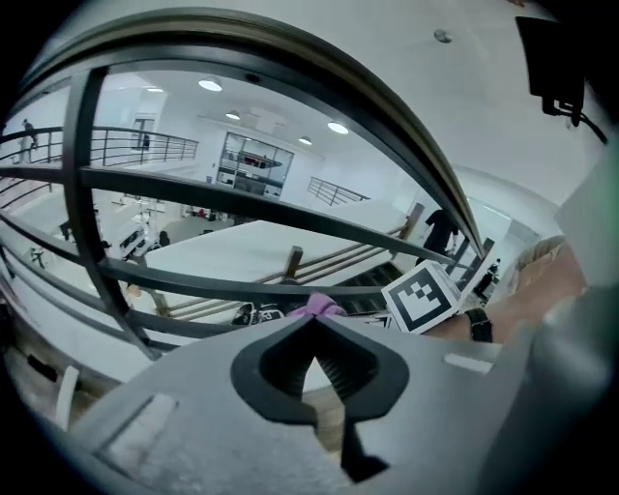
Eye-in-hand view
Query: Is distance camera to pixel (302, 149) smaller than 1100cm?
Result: Yes
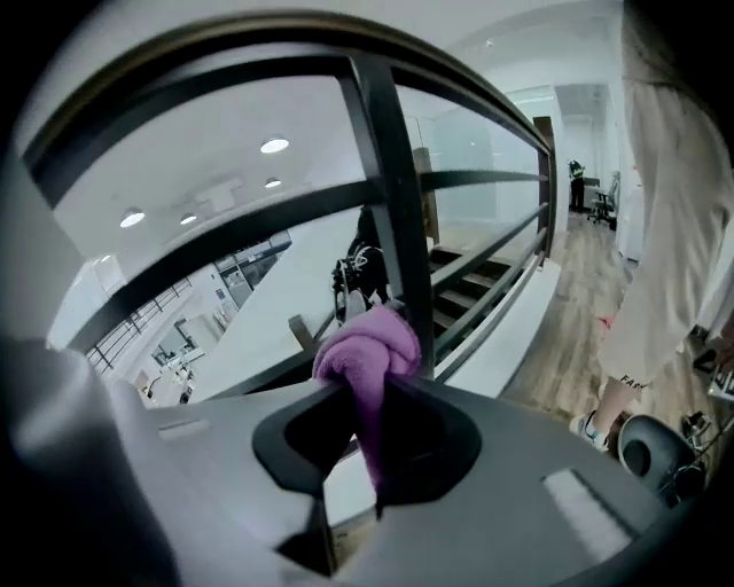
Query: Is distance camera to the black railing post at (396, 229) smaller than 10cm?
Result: No
